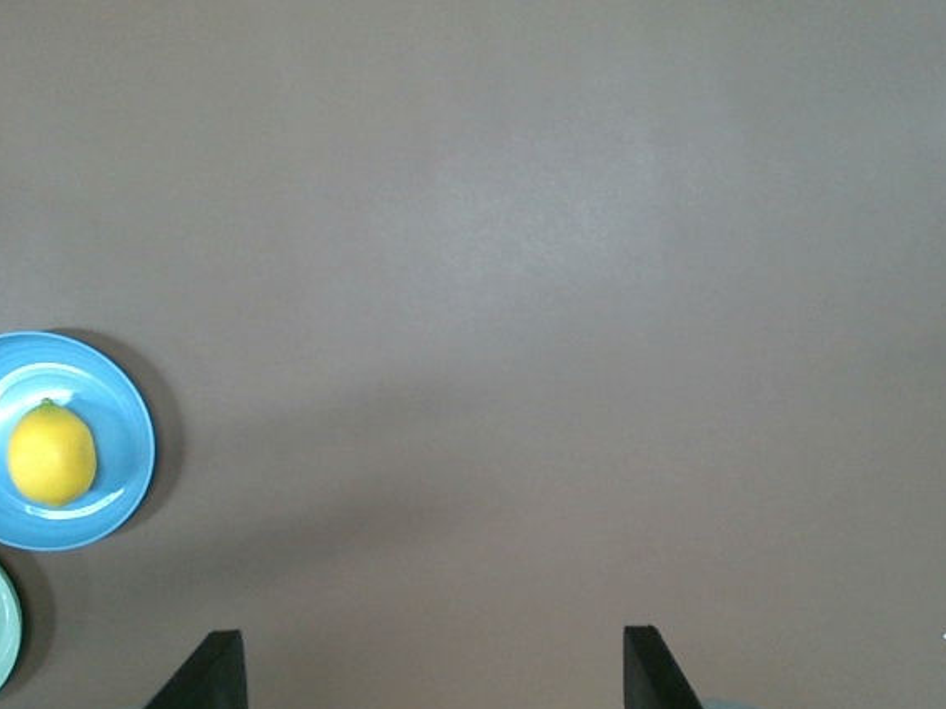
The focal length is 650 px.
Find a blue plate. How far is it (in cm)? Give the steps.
Location: (2, 375)
Edges: (48, 333), (48, 550)
Apparent size = 550 - 333 = 217 px
True size ≈ 19.5 cm
Distance from the camera = focal length × true size / apparent size = 650 × 19.5 / 217 = 58.4 cm
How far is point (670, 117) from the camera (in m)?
0.57
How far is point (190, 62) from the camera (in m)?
0.55
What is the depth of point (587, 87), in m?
0.57
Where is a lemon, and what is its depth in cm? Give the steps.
Location: (50, 445)
Edges: (18, 422), (85, 489)
Apparent size = √((85 - 18)² + (489 - 422)²) = 95 px
True size ≈ 7.6 cm
Distance from the camera = focal length × true size / apparent size = 650 × 7.6 / 95 = 52.0 cm
